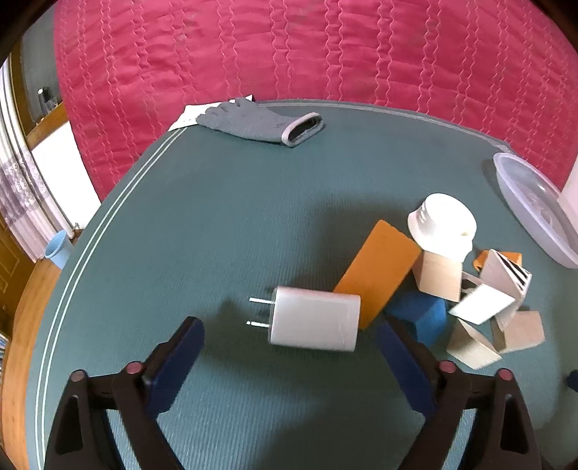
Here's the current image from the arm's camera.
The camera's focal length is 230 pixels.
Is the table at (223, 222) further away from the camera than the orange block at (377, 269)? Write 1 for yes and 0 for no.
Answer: 1
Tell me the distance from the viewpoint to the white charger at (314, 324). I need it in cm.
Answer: approximately 10.0 centimetres
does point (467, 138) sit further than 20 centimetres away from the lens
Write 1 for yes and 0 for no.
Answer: 1
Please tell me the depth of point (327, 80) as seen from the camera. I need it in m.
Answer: approximately 0.373 metres
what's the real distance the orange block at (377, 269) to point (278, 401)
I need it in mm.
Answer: approximately 88 millimetres
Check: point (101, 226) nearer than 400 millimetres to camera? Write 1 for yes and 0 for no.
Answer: 1
